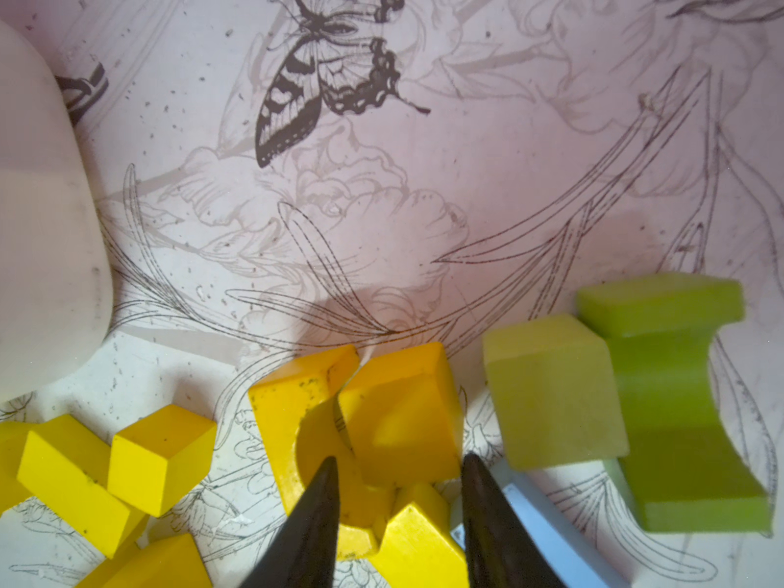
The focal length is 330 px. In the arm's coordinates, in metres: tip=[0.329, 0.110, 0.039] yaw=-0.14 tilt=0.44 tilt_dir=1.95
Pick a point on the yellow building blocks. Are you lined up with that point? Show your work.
Yellow building blocks: at (400, 402)
Going straight down, the gripper lands at: (402, 474)
Offset right in the image ≈ -0.001 m
Offset up in the image ≈ 0.021 m
Image right, in the arm's axes = (cos(yaw), sin(yaw)) = (cos(-0.14), sin(-0.14)) = (0.990, -0.140)
Image up, in the arm's axes = (-sin(yaw), cos(yaw)) = (0.140, 0.990)
Move = offset right · image right + offset up · image up = -0.001 · (0.990, -0.140) + 0.021 · (0.140, 0.990) = (0.002, 0.021) m
Target = tip + move = (0.329, 0.110) + (0.002, 0.021) = (0.331, 0.131) m
Distance to move = √(0.002² + 0.021²) = 0.021 m
Lined up (within 0.02 m)? 0.021 ≥ 0.02, so no
